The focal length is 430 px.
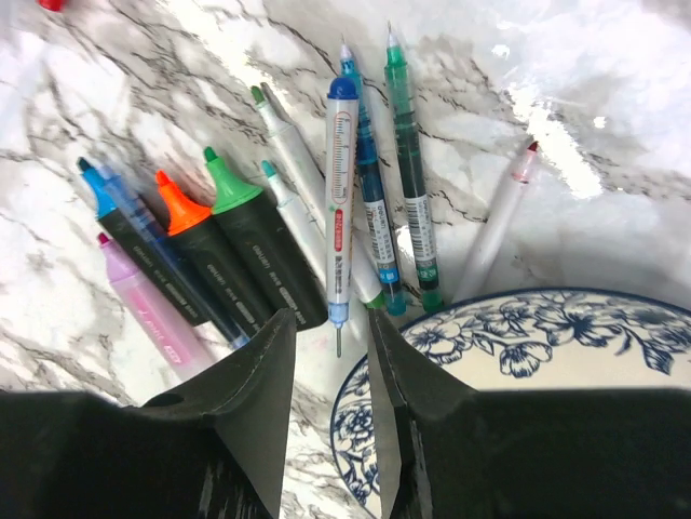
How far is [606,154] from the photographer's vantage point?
0.162 m

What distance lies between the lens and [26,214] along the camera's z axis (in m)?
0.230

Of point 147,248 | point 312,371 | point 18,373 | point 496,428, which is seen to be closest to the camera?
point 496,428

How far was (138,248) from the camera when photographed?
0.679 ft

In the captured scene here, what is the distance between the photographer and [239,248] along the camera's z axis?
19.6 cm

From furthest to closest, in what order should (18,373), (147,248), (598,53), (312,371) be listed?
(18,373) > (312,371) > (147,248) > (598,53)

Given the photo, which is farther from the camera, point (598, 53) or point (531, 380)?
point (531, 380)

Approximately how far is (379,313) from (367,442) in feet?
0.455

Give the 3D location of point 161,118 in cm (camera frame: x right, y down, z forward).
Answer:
(-8.4, -6.4, 18.9)

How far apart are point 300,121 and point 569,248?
12.7 cm

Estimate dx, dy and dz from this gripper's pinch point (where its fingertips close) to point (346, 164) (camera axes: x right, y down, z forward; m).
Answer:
(0.005, -0.056, 0.013)

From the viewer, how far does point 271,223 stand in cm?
19.0

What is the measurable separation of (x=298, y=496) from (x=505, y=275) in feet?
0.755

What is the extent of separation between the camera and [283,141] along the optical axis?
0.580 feet

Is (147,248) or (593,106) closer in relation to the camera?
(593,106)

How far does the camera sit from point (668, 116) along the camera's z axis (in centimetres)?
15.2

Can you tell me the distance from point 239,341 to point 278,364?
0.123m

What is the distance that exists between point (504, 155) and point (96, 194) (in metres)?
0.184

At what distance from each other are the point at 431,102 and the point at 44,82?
0.174 meters

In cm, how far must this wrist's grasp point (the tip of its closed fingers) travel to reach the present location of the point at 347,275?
3.9

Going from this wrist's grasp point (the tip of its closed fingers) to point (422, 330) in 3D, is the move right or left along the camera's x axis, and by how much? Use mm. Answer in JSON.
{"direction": "right", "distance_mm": 40}

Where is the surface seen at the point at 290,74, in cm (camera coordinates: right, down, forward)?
(-2.3, -7.5, 16.9)

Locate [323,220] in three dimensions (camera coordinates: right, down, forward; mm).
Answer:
(-11, -18, 187)

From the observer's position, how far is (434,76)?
0.160m

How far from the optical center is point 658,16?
139mm

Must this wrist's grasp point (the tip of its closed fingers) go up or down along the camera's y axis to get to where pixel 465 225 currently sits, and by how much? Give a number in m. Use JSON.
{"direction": "up", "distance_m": 0.036}

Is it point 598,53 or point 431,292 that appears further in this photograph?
point 431,292
